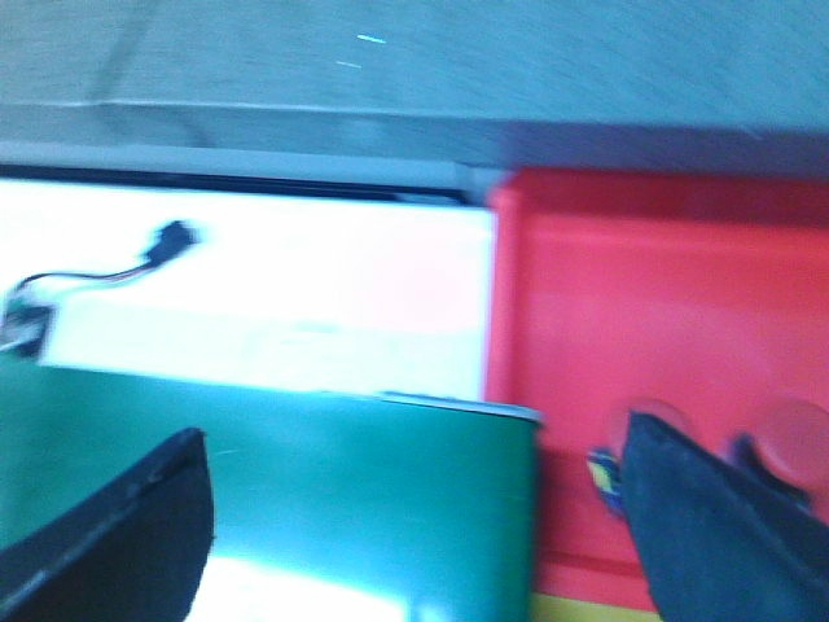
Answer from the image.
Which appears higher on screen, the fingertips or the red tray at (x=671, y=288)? The red tray at (x=671, y=288).
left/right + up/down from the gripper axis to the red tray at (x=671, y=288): Right 0.158 m, down 0.064 m.
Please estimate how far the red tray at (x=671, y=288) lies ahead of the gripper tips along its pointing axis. 0.278 m.
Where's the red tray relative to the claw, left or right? Right.
